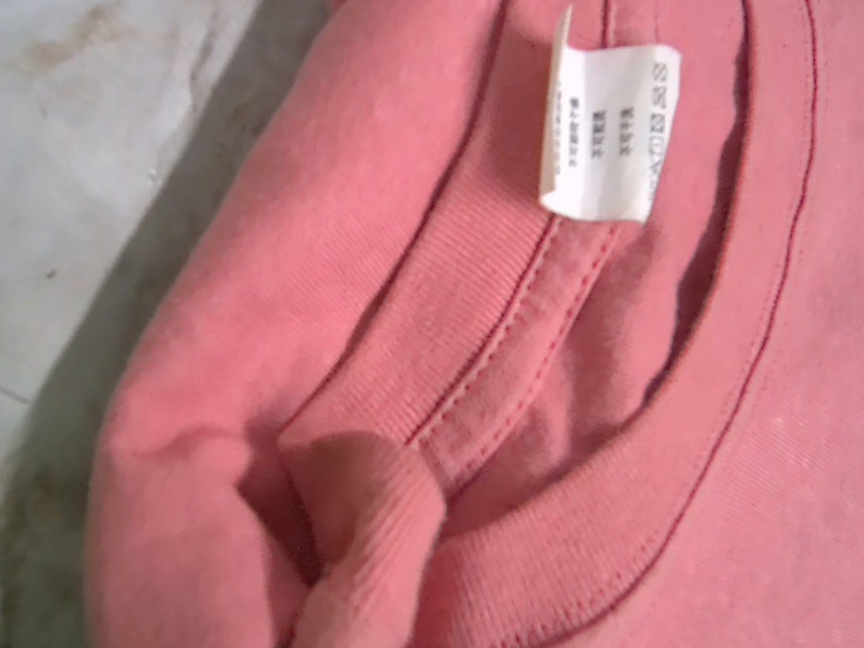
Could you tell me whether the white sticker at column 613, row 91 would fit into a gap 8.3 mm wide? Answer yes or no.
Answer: No
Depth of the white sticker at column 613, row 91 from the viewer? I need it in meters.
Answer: Roughly 0.111 m
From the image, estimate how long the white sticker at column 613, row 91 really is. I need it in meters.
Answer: Roughly 0.028 m
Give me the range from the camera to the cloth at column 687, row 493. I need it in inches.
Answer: Roughly 4.4 in
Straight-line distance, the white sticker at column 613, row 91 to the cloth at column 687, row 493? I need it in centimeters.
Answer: Roughly 6.3 cm
